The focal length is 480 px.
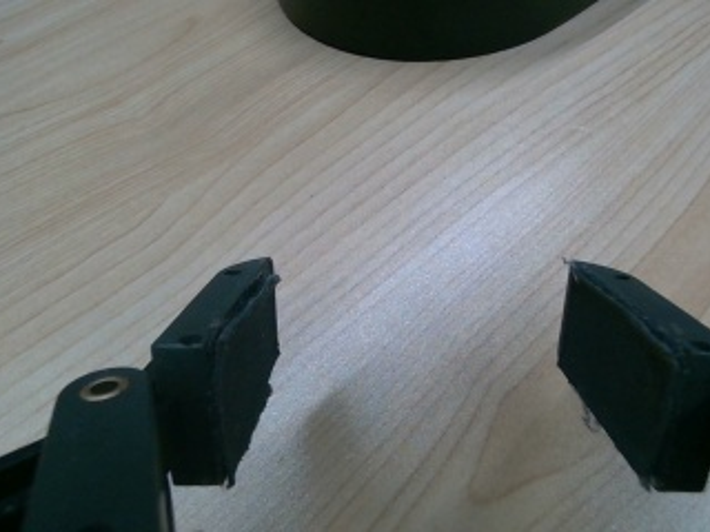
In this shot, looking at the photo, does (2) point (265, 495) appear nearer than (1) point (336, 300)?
Yes

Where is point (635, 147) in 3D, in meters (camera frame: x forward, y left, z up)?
(0.152, -0.091, 0.039)

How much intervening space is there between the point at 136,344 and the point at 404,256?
0.080 m

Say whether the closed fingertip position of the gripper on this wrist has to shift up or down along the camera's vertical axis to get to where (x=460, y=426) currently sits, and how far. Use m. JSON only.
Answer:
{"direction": "down", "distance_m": 0.030}

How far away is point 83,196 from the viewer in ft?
0.562

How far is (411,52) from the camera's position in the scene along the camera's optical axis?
7.35 inches

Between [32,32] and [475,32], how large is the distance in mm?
211

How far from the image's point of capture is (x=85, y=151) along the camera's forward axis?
7.24 inches

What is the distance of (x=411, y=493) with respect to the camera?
0.107 m

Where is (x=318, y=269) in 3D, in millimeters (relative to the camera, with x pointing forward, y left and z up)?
(142, 11, -1)

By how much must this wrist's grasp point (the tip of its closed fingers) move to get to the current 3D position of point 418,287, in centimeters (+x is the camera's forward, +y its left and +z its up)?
(2.2, -0.4, 0.2)

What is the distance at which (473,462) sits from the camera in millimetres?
108

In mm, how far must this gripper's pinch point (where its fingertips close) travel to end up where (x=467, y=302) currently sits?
24

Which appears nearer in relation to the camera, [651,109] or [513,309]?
[513,309]

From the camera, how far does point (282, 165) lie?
16.7 cm

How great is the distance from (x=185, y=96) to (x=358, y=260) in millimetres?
110

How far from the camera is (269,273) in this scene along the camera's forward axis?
9.7 cm

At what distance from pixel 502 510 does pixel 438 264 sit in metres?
0.065

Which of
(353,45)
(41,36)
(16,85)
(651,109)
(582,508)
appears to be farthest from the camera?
(41,36)

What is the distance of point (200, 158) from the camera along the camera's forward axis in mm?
174

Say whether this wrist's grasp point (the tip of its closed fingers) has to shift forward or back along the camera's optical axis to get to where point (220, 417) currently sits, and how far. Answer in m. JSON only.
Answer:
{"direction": "back", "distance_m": 0.041}

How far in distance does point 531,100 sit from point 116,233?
0.490 feet

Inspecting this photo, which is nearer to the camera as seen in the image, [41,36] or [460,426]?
[460,426]

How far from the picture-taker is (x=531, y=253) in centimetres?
13.6

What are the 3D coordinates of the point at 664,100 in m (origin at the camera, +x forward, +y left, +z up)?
(0.162, -0.108, 0.057)

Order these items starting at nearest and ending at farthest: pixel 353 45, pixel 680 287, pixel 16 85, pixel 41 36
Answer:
pixel 680 287 < pixel 353 45 < pixel 16 85 < pixel 41 36
